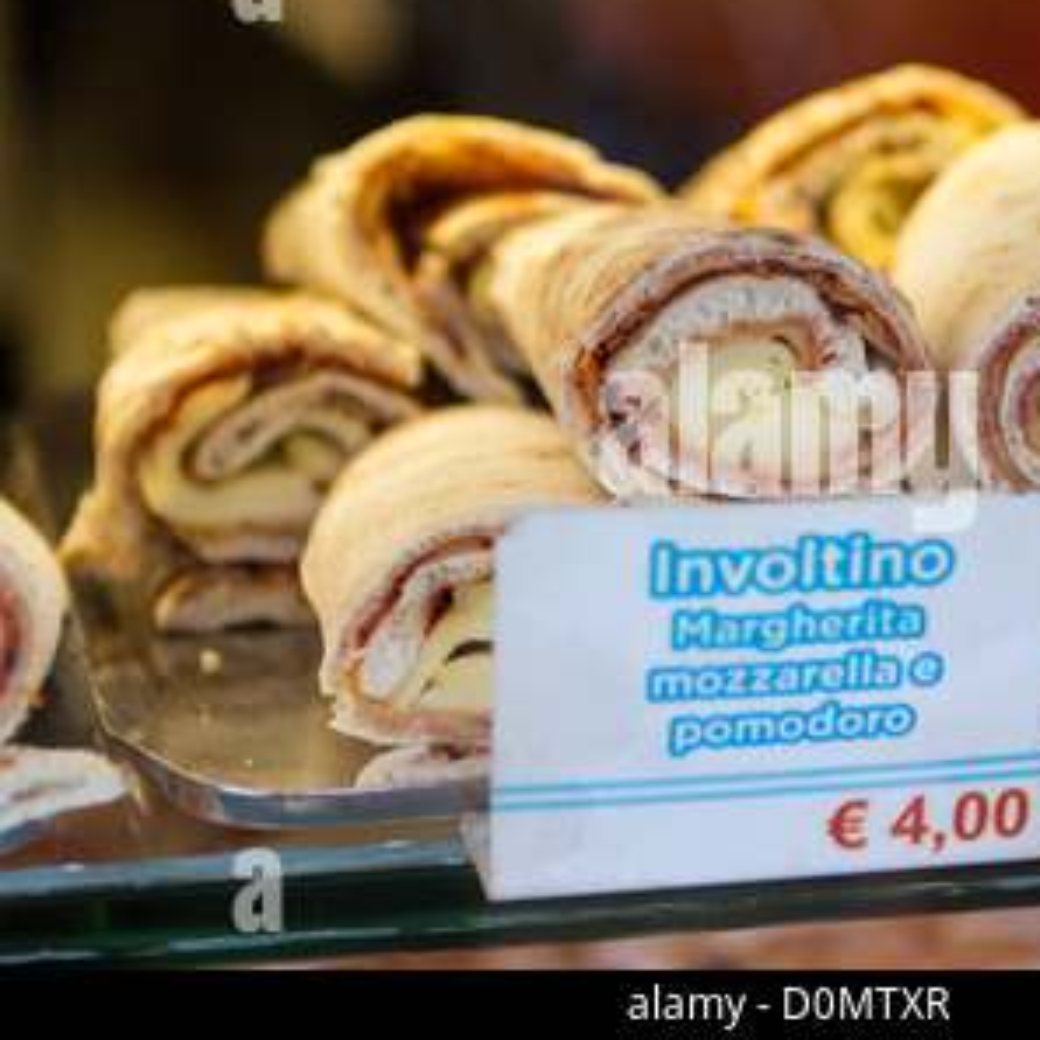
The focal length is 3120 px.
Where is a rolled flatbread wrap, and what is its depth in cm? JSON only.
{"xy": [719, 355], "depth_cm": 68.7}
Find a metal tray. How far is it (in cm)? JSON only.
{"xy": [309, 775], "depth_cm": 71.0}
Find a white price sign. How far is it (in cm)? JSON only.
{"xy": [772, 695], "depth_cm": 67.8}
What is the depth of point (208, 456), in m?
0.81
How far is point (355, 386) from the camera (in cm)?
81.6
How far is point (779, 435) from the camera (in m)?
0.69
